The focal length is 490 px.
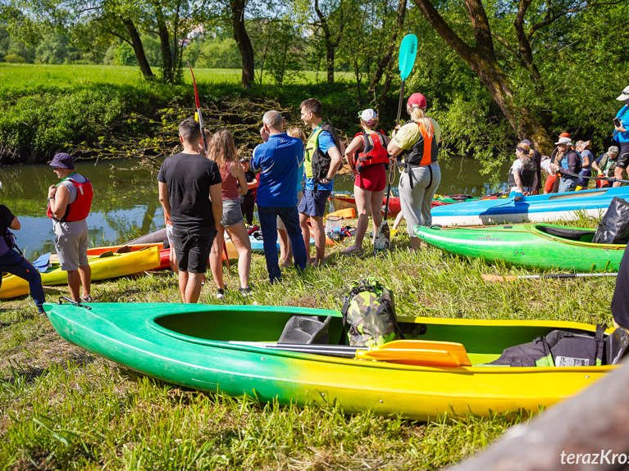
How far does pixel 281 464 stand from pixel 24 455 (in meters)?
1.36

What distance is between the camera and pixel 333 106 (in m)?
22.3

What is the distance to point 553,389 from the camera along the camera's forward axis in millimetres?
2487

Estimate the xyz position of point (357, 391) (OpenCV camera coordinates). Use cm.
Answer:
(23, 85, 267)

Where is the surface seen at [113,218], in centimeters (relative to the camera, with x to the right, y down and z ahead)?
(-509, -44, 1259)

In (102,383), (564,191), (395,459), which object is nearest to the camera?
(395,459)

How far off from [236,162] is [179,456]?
9.69 ft

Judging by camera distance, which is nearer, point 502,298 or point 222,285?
point 502,298

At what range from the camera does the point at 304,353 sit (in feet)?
9.64

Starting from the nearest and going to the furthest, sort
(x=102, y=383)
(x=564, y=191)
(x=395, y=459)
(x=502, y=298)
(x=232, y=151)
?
1. (x=395, y=459)
2. (x=102, y=383)
3. (x=502, y=298)
4. (x=232, y=151)
5. (x=564, y=191)

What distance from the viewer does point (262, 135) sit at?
18.1 feet

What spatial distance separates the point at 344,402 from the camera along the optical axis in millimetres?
2704

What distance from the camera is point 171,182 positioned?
419 centimetres

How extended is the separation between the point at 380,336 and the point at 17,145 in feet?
64.2

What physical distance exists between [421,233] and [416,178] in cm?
61

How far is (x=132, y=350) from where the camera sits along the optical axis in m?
3.21

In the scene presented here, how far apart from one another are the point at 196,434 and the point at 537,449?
245 cm

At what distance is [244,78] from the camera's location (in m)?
23.6

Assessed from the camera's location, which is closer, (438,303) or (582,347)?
(582,347)

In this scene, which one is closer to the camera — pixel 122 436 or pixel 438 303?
pixel 122 436

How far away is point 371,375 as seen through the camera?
2.72m

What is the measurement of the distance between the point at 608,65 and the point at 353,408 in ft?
44.6

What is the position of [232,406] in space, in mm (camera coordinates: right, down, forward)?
(-483, 1012, 2914)
